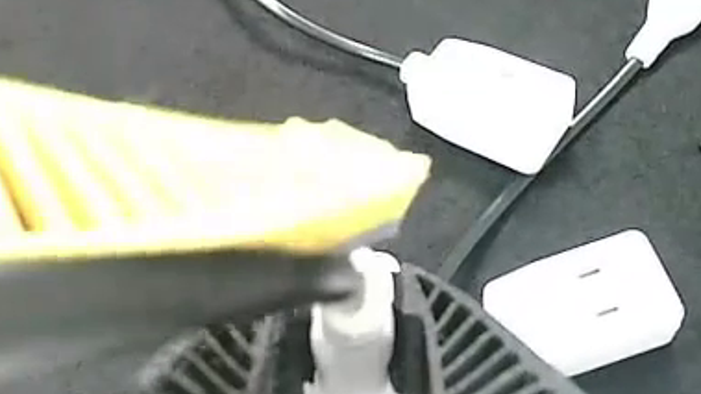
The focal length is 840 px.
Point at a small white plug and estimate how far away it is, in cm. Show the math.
Position in the image: (354, 359)
Edges: (309, 337), (394, 336)
Apparent size = sqrt((394 - 309)^2 + (337 - 336)^2) = 85 px
Physical size ≈ 1.2 cm
Depth = focal length * physical size / apparent size = 840 * 1.2 / 85 = 11.9 cm
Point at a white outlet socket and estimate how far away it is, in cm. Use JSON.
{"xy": [587, 300], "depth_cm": 22.9}
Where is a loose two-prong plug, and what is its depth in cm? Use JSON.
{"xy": [681, 4], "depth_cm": 29.4}
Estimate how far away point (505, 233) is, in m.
0.262
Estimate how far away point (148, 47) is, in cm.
31.2
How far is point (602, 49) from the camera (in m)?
0.297
